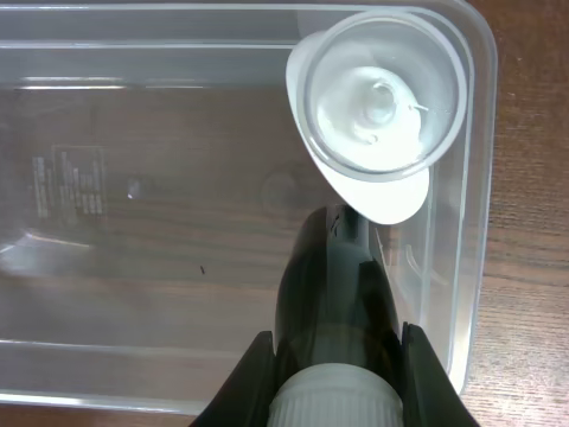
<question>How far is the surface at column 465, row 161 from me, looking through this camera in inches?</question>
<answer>7.9 inches</answer>
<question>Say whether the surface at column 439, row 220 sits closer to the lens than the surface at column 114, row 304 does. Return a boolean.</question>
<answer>True</answer>
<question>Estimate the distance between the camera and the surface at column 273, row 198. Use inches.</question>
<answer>8.7 inches</answer>
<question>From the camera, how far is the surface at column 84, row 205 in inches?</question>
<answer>9.3 inches</answer>
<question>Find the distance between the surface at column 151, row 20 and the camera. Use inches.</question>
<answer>8.5 inches</answer>
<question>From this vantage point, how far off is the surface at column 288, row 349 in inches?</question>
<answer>3.2 inches</answer>
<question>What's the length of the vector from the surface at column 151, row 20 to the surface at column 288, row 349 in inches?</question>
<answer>8.0 inches</answer>
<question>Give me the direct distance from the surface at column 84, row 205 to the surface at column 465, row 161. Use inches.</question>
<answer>8.7 inches</answer>
